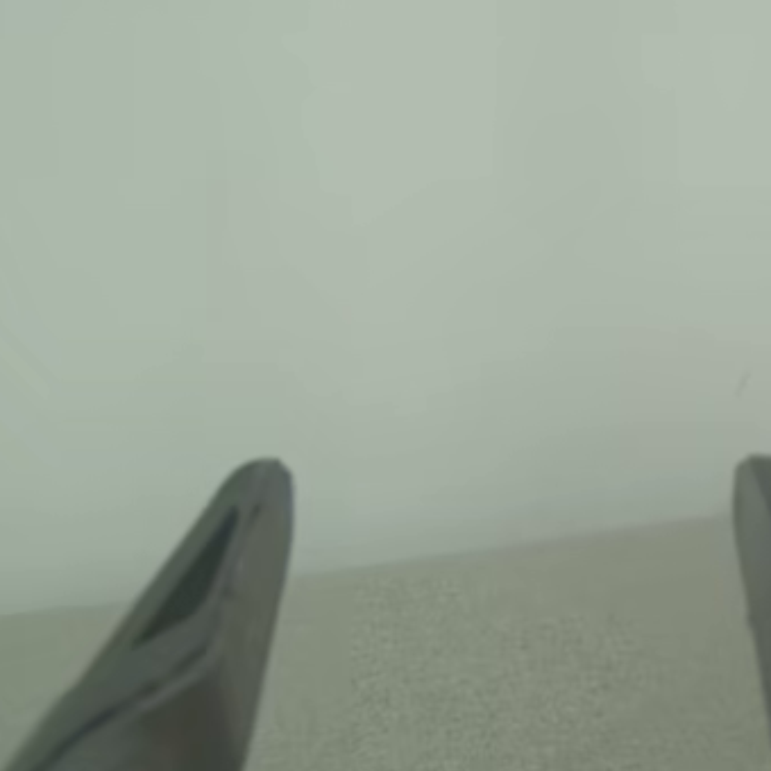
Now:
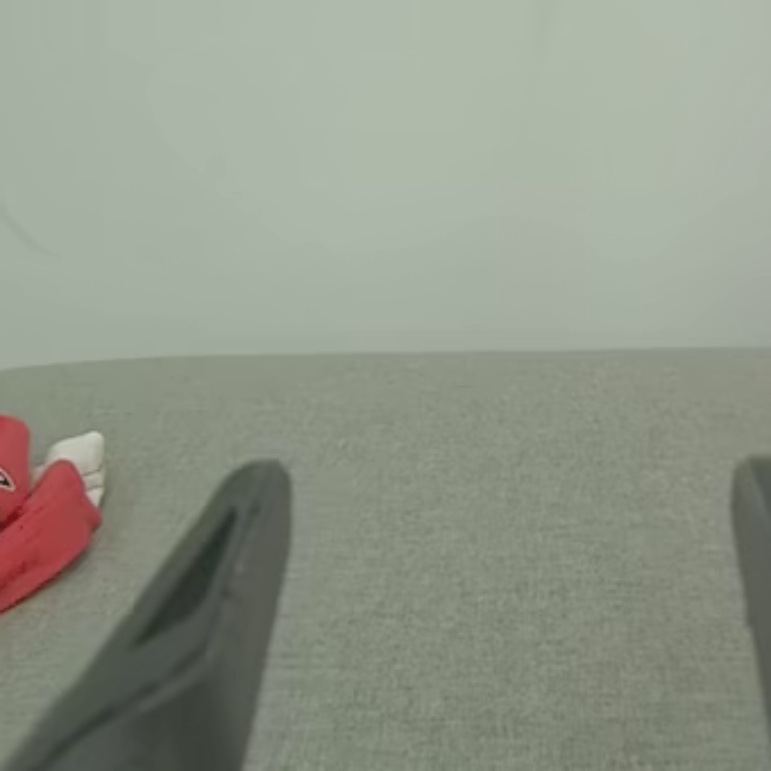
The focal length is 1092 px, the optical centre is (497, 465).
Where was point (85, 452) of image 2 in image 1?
out of view
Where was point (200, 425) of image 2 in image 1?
out of view
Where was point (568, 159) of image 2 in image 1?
[261, 347]
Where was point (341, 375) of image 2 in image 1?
out of view
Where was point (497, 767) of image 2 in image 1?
out of view
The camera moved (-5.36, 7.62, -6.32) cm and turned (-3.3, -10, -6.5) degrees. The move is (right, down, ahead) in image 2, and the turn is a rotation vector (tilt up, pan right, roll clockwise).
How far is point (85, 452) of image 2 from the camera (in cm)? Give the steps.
Match in image 1: out of view, so can't triangulate
Depth ~ 38.0 cm
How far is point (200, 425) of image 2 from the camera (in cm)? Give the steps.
Match in image 1: out of view, so can't triangulate
Depth ~ 43.6 cm
